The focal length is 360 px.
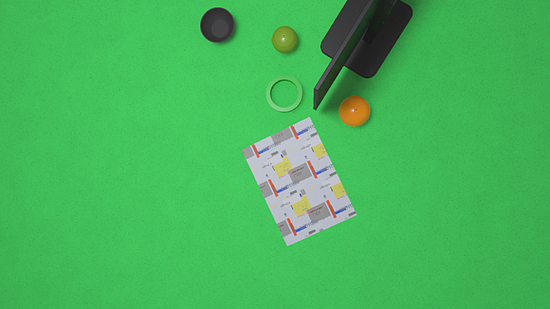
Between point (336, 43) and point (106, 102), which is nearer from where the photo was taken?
point (336, 43)

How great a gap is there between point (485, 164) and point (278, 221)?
56.7 centimetres

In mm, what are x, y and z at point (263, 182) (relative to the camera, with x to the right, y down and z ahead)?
(-33, 78, 1011)

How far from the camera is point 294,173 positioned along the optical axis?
1002 millimetres

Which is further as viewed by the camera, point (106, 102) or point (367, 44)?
point (106, 102)

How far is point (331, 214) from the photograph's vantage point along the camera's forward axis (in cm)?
99.4

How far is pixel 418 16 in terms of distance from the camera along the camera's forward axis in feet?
3.151

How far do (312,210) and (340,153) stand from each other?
6.85 inches

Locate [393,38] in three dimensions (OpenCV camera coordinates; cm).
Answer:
(31.4, -30.6, 95.8)

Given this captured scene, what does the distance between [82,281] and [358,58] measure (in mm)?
1016

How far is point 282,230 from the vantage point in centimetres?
100.8

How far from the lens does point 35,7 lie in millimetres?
1070

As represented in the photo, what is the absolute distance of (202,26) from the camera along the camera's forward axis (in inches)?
39.14

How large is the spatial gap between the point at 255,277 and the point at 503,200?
69.3 cm

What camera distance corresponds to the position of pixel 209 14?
993mm

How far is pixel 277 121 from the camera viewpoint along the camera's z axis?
1.004 meters

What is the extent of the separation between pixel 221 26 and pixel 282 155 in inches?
15.71

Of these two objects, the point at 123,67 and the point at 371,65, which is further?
the point at 123,67

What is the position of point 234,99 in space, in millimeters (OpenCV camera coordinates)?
(-112, -154, 1015)

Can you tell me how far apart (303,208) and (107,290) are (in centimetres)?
62.6

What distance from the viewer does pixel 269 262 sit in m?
1.014
